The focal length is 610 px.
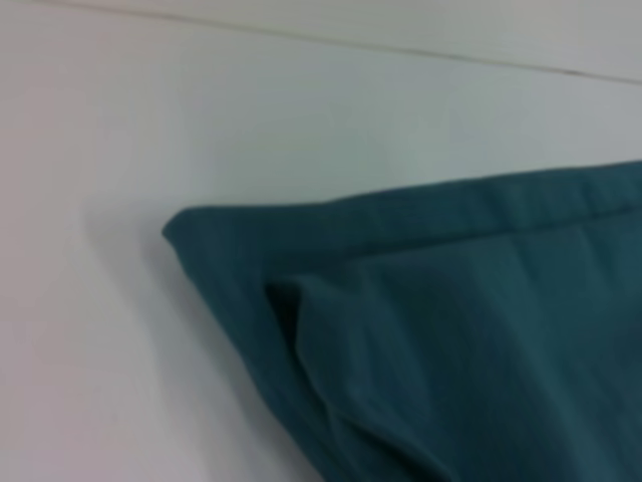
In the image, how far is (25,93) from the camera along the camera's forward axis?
241 mm

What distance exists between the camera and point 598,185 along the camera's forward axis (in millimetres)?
369

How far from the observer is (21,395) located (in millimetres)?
185

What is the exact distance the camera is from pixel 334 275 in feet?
0.82

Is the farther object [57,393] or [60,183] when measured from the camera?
[60,183]

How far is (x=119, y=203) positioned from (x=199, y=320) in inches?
2.17

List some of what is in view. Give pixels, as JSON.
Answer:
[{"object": "shirt", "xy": [480, 331]}]

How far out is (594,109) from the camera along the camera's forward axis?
42.2cm

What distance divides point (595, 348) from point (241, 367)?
0.584 feet

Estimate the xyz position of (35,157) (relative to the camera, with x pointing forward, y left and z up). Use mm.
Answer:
(229, 103, 32)

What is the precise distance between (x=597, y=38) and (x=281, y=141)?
1.105 ft

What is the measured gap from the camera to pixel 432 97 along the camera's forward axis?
35.0 centimetres

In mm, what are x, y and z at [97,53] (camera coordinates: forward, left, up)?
(265, 93, 82)

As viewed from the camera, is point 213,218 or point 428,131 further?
point 428,131

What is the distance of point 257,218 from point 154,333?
0.07 metres

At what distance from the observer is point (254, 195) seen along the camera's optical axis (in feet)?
0.84

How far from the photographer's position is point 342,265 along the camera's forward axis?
25.4cm

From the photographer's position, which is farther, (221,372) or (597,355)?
(597,355)
